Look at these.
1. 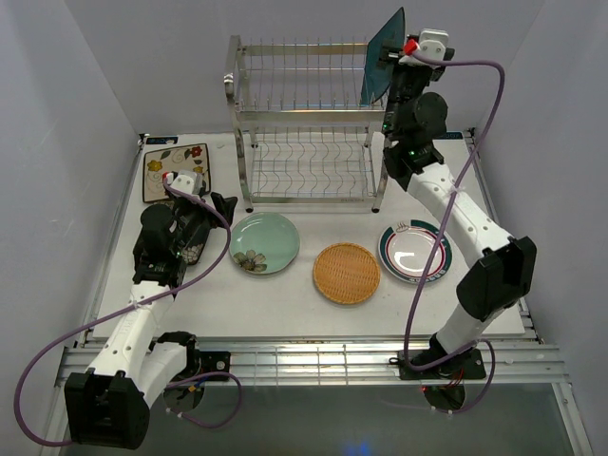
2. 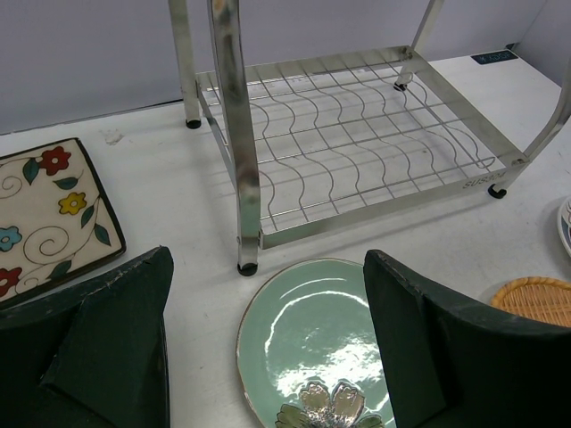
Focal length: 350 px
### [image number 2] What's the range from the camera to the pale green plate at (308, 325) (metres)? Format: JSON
{"estimate_m": 0.369}

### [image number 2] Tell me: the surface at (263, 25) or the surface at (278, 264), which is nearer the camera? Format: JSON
{"estimate": "surface at (278, 264)"}

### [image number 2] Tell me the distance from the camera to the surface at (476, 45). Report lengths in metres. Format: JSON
{"estimate_m": 0.747}

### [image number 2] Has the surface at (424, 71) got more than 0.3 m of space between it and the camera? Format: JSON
{"estimate": true}

